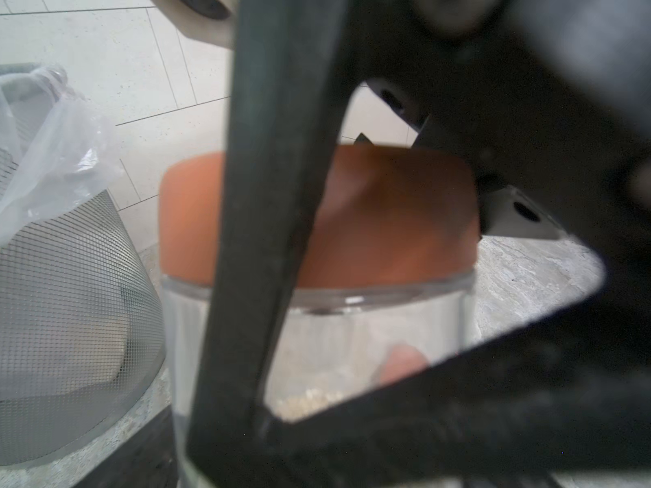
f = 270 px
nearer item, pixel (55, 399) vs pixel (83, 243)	pixel (83, 243)
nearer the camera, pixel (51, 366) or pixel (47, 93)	pixel (47, 93)
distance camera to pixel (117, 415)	274 mm
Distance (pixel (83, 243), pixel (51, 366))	120 mm
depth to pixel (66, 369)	246 mm
